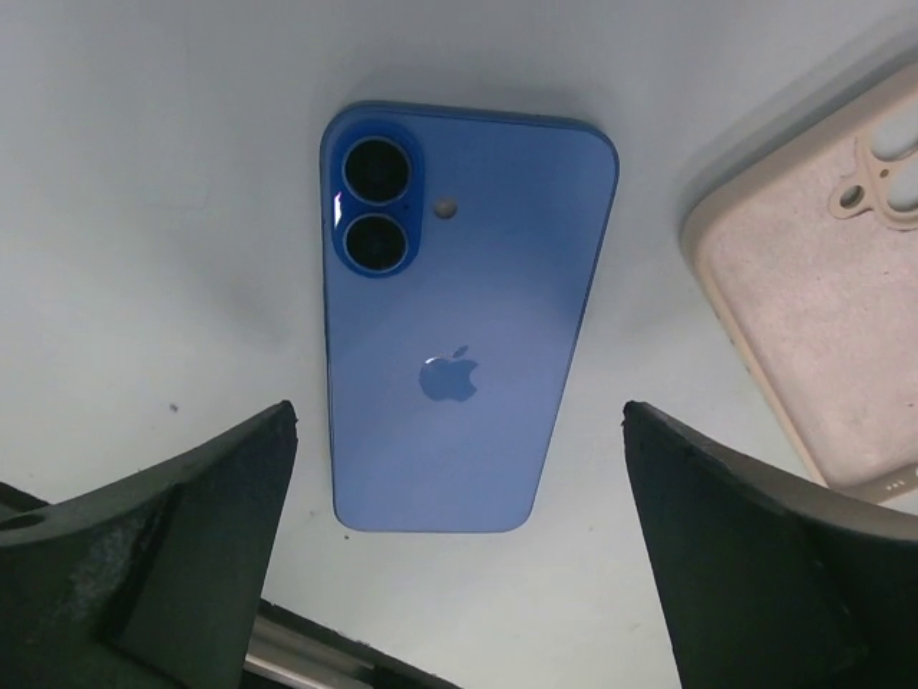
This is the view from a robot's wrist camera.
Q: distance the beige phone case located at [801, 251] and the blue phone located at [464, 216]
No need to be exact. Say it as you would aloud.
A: Four inches
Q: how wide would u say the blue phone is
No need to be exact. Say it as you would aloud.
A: Three inches
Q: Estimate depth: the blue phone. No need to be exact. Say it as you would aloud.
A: Five inches
